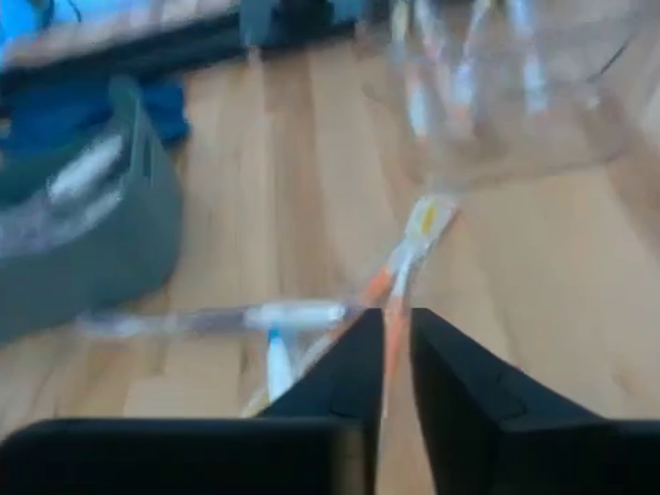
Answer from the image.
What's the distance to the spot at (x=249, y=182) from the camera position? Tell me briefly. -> 34.8 cm or so.
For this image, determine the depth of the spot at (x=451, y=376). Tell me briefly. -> Maybe 7.0 cm.
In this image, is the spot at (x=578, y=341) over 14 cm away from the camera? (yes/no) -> Yes.
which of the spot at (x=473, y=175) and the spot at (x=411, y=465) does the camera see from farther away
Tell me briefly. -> It's the spot at (x=473, y=175).
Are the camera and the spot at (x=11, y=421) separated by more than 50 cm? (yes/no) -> No.
